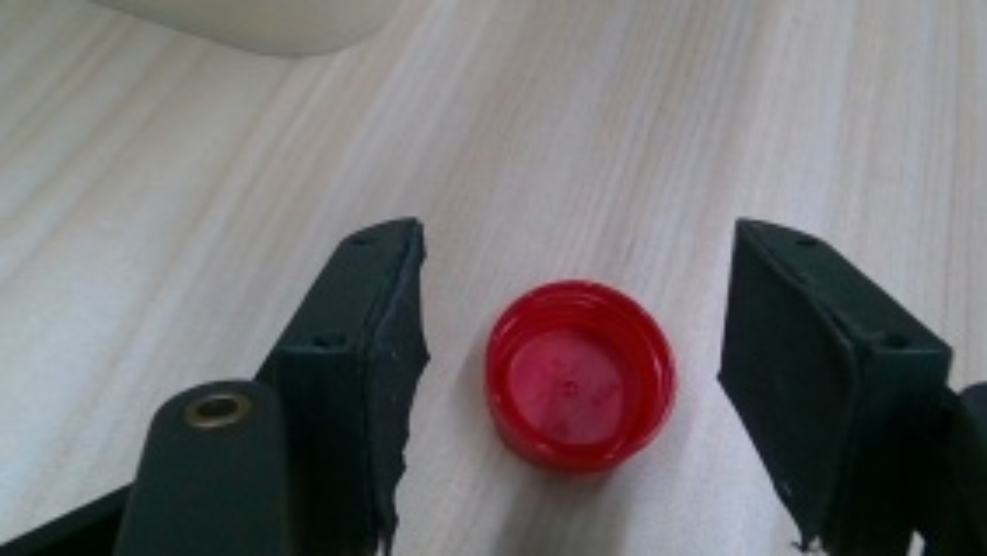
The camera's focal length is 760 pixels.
Query: Could you tell me the width of the red cap, in inches? Answer in JSON.
Result: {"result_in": 1.3}
